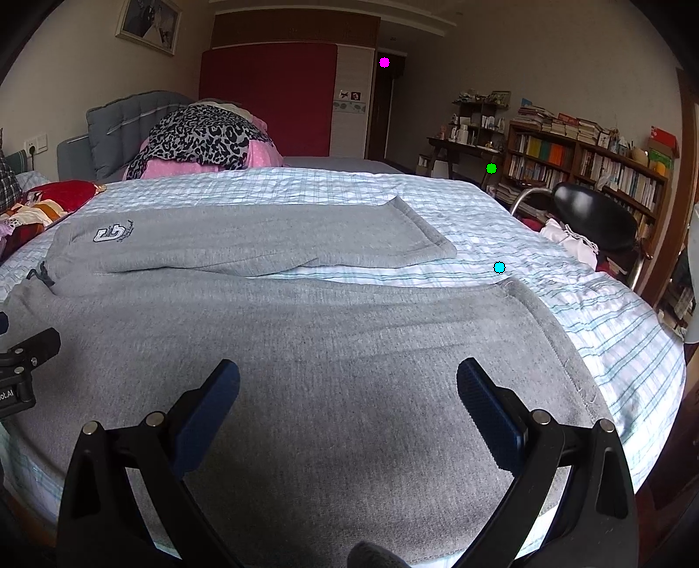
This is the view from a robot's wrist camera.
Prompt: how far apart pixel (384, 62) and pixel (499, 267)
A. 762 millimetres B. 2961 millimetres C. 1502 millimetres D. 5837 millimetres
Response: D. 5837 millimetres

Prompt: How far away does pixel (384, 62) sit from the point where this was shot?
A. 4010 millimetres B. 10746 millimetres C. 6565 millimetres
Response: A. 4010 millimetres

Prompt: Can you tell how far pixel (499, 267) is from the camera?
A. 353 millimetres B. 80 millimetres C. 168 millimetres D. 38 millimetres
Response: A. 353 millimetres

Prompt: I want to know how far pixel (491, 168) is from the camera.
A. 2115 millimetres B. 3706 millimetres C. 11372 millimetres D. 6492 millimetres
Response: A. 2115 millimetres

